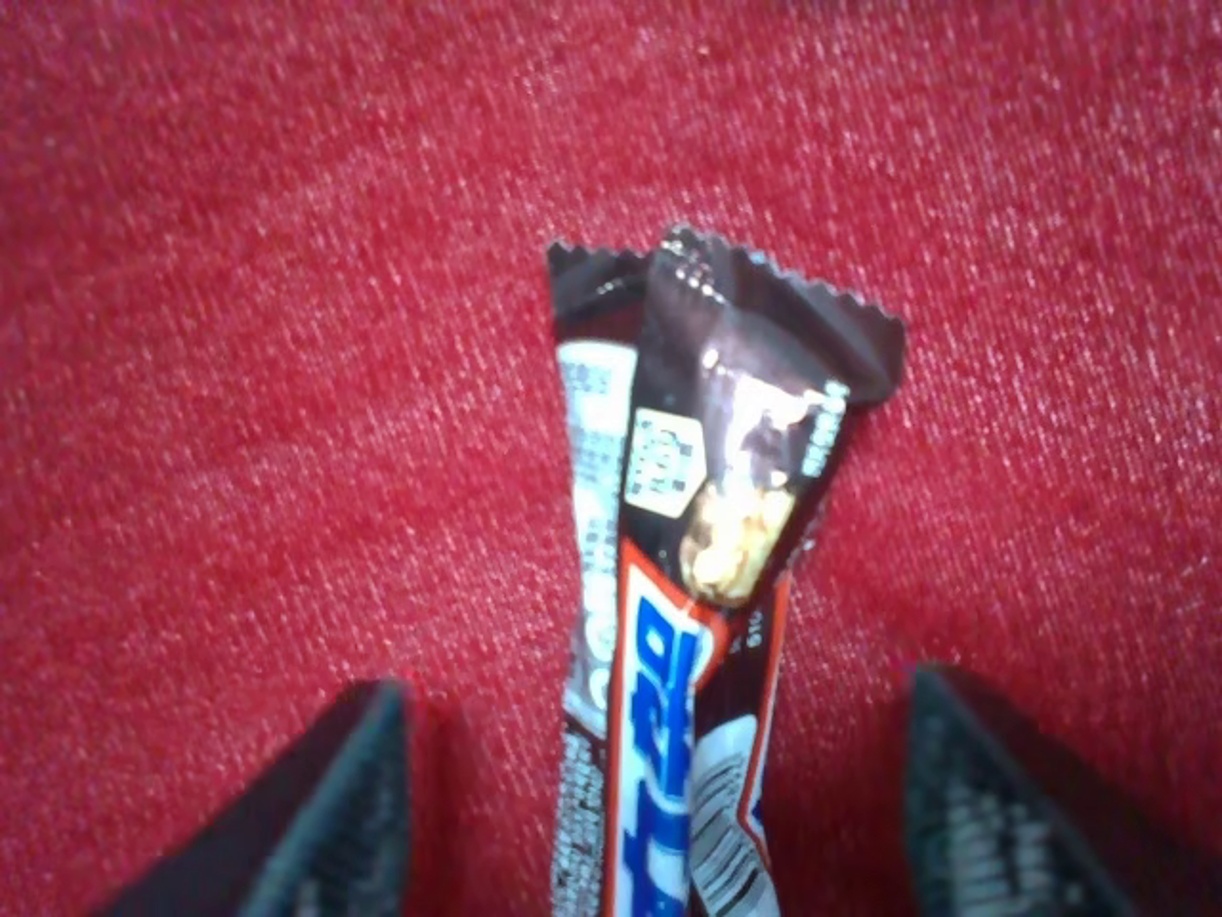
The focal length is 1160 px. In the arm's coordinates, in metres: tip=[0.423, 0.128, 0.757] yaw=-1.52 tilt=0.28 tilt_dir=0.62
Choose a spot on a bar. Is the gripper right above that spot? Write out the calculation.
Bar: at (699, 633)
Spot straight below the gripper: (639, 748)
Gap right in the image: about 0.007 m
Gap up in the image: about 0.015 m
Image right, in the arm's axes = (cos(yaw), sin(yaw)) = (cos(-1.52), sin(-1.52)) = (0.051, -0.999)
Image up, in the arm's axes = (-sin(yaw), cos(yaw)) = (0.999, 0.051)
Move = gap right * image right + gap up * image up = 0.007 * (0.051, -0.999) + 0.015 * (0.999, 0.051) = (0.015, -0.006) m
Target = tip + move = (0.423, 0.128) + (0.015, -0.006) = (0.438, 0.122) m
Length of the move = sqrt(0.015^2 + (-0.006)^2) = 0.016 m
Lined up (within 0.02 m)? 0.016 < 0.02, so yes
